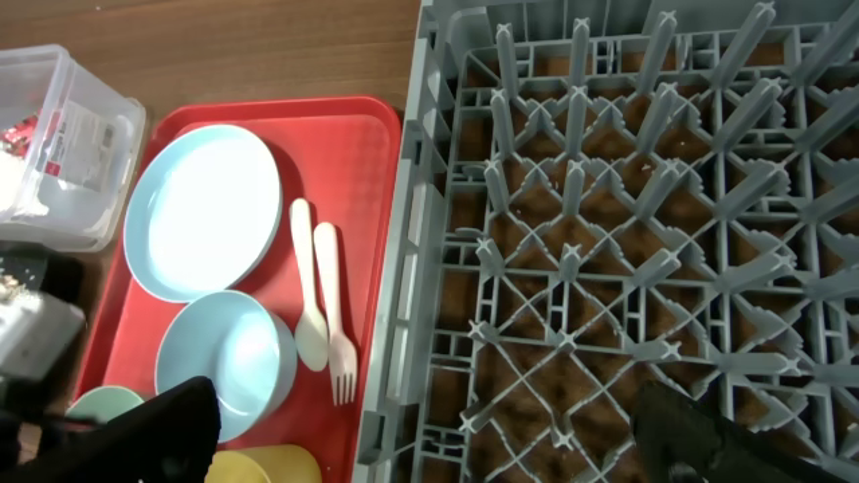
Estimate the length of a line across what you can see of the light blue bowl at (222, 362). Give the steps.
Actual size ≈ 11.6 cm
Opposite edges: (173, 320), (280, 403)
Size in pixels = √((280 − 173)² + (403 − 320)²) = 135 px
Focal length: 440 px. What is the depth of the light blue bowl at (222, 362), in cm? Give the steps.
Distance = focal length × actual size ÷ size in pixels = 440 × 11.6 ÷ 135 = 37.8 cm
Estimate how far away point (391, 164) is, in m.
0.40
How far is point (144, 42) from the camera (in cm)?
54.9
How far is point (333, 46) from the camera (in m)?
0.46
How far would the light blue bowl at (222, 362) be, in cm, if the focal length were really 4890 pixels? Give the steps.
Distance = focal length × actual size ÷ size in pixels = 4890 × 11.6 ÷ 135 = 420.2 cm
